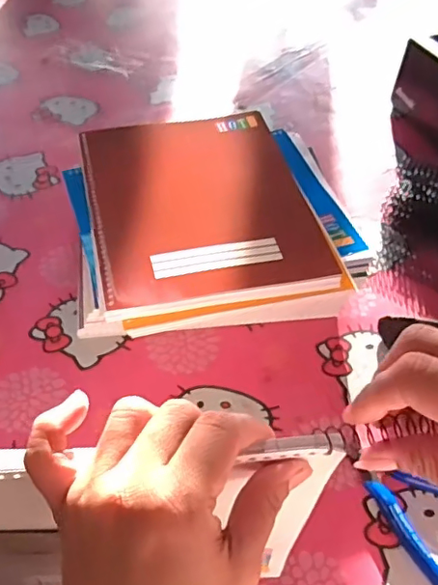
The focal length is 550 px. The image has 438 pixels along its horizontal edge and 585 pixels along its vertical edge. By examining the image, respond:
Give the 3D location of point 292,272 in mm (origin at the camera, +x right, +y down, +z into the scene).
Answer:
(63, -16, 476)

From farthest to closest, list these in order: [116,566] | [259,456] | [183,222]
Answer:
[183,222] > [259,456] > [116,566]

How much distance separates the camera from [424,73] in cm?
71.3

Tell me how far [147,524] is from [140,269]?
30.4 centimetres

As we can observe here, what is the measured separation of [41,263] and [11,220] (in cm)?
7.8

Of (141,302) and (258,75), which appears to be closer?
(141,302)

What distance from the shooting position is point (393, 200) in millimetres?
624

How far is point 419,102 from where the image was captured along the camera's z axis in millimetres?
730

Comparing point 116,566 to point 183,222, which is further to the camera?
point 183,222

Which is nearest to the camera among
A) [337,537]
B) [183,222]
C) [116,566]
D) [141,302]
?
[116,566]

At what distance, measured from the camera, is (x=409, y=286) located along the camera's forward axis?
564 millimetres

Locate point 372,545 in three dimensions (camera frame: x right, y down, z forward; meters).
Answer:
(0.113, 0.186, 0.393)

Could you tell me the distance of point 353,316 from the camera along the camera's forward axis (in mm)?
536

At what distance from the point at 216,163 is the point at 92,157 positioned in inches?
4.95

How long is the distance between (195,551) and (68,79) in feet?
2.55

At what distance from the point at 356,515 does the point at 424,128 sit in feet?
1.70

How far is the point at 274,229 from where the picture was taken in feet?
1.64

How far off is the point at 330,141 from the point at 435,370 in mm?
564

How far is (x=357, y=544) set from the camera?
15.47 inches

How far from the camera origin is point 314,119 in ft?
2.48

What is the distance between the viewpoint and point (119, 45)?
882 millimetres

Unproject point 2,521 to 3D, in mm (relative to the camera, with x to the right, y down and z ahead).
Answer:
(-115, 121, 276)
